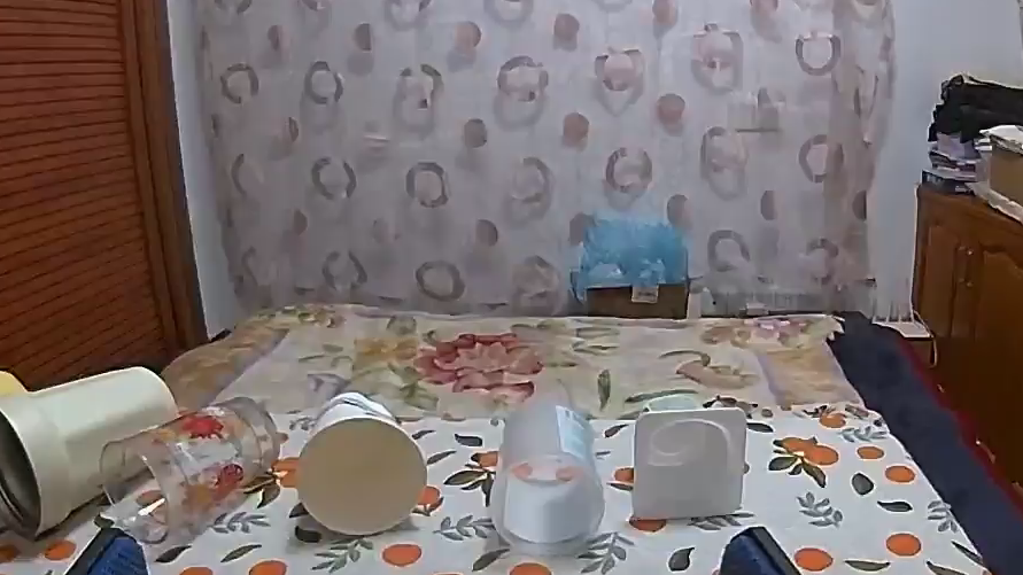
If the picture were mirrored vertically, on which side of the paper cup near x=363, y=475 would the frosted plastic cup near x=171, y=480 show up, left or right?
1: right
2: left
2
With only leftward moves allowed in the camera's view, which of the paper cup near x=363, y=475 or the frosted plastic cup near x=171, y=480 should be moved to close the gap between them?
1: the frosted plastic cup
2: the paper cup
2
